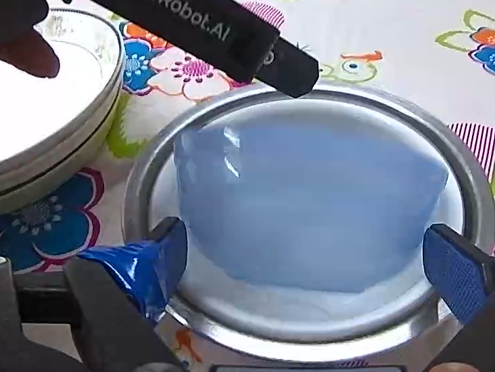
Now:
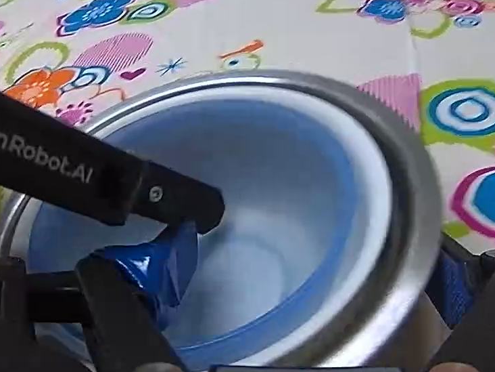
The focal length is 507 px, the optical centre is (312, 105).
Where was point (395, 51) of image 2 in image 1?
[491, 103]
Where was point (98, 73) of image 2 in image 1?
hidden
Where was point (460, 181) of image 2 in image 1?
out of view
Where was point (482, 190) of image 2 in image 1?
out of view
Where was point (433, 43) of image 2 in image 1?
out of view
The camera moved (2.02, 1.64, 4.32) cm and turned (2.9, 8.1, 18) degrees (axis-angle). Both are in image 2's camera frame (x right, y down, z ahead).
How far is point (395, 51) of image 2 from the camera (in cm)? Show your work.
Same point in image 1: (491, 103)
Lens distortion: too large to triangulate
Depth by eye: about 28.2 cm
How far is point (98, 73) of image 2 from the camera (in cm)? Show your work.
Same point in image 1: hidden, so can't triangulate
Depth by eye: about 31.6 cm
